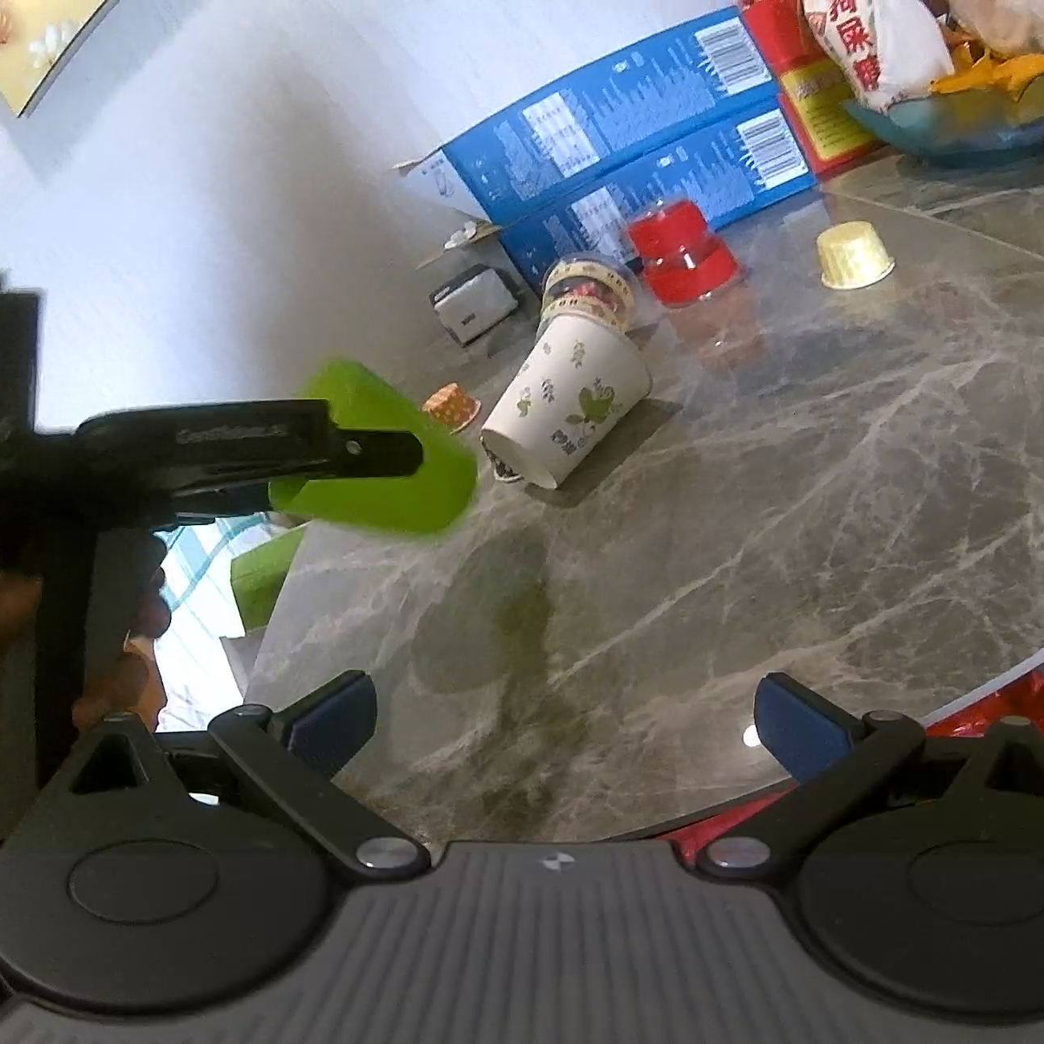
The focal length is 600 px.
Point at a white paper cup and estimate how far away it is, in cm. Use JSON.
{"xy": [584, 375], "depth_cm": 30.7}
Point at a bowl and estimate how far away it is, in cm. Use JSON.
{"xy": [968, 128], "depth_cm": 29.9}
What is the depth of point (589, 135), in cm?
46.7
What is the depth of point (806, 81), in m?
0.443
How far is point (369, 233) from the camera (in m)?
0.746
